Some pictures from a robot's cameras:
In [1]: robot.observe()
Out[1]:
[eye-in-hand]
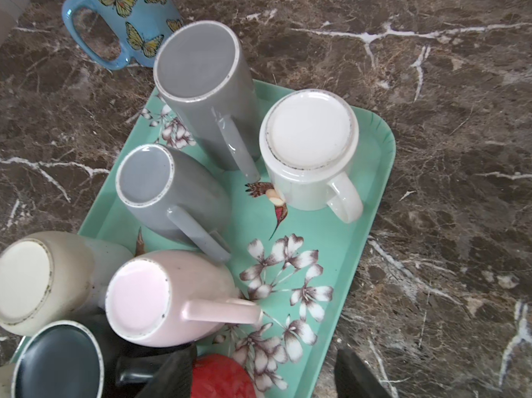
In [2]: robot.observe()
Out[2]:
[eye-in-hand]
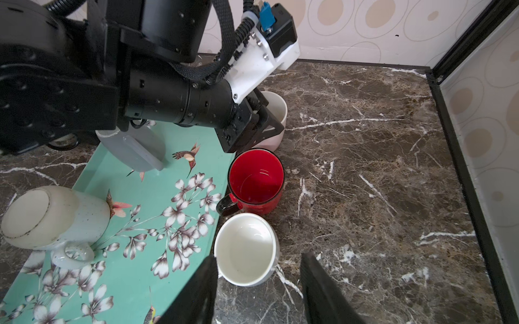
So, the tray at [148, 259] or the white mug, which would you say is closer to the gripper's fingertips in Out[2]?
white mug
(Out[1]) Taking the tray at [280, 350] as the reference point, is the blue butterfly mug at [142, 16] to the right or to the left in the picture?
left
